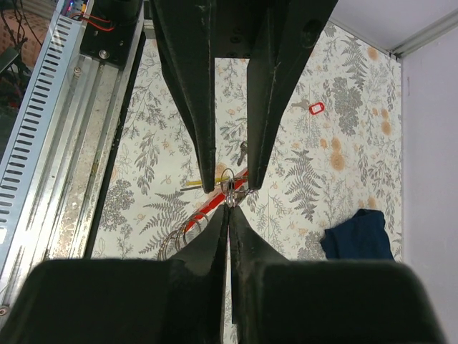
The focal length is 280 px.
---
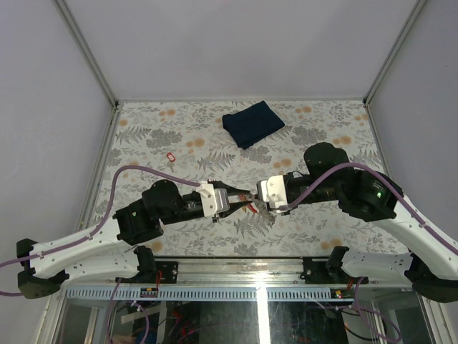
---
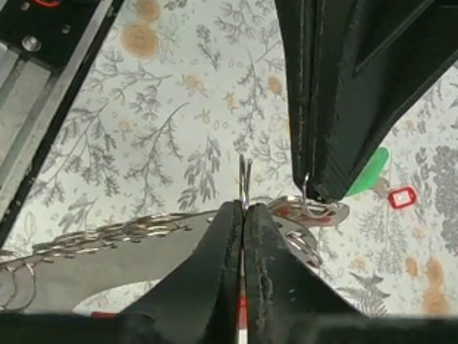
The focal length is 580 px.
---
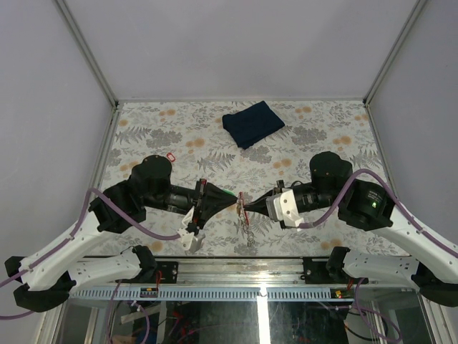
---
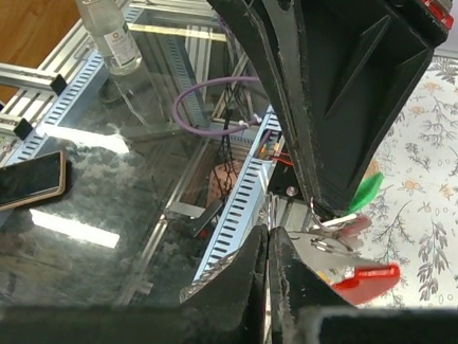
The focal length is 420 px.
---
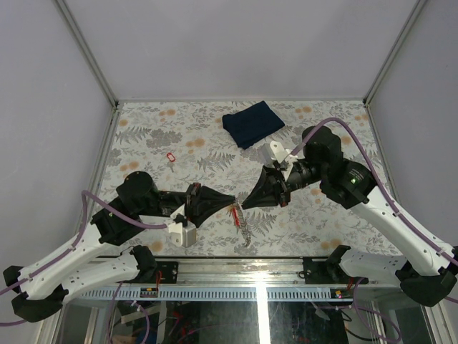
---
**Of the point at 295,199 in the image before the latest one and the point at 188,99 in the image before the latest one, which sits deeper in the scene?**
point at 188,99 in the image before the latest one

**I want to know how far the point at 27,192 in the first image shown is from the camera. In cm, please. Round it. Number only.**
39

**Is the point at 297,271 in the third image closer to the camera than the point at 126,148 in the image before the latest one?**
Yes.

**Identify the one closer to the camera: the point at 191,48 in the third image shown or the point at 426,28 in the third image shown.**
point at 426,28 in the third image shown

